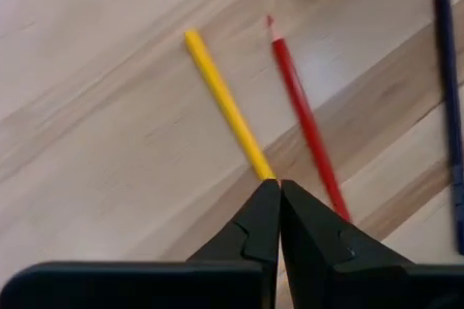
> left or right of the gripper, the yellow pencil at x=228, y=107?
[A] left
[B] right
A
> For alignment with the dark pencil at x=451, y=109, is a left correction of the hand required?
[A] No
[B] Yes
A
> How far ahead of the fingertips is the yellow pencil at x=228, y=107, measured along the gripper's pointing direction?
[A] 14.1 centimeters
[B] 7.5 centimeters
B
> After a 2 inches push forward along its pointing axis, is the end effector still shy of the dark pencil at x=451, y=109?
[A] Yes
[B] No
A
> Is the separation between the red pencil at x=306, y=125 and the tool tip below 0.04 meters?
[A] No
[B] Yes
A
